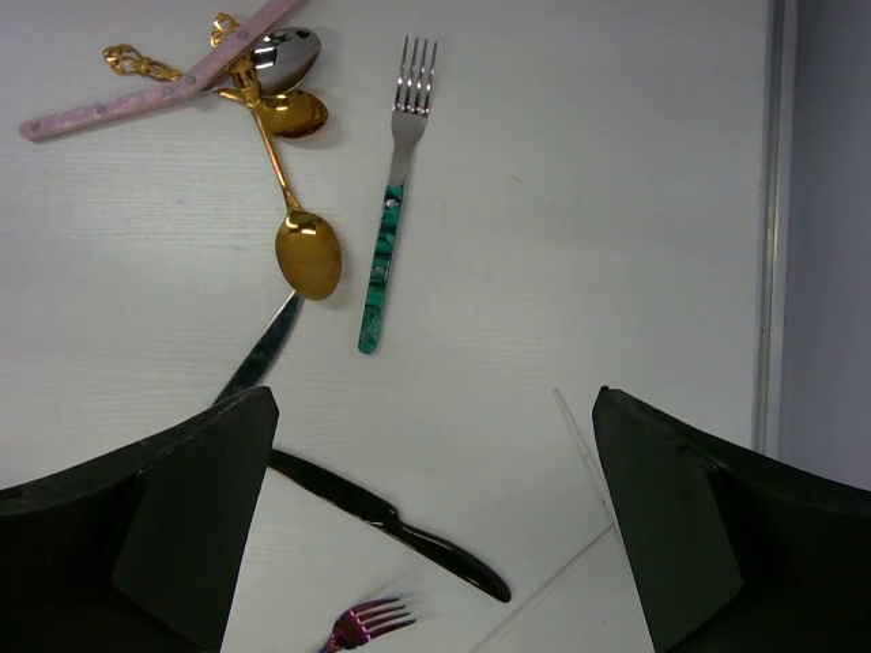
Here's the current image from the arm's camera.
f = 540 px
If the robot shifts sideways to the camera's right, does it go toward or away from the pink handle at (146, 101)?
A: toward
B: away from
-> B
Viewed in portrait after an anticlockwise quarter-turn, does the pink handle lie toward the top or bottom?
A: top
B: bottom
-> B
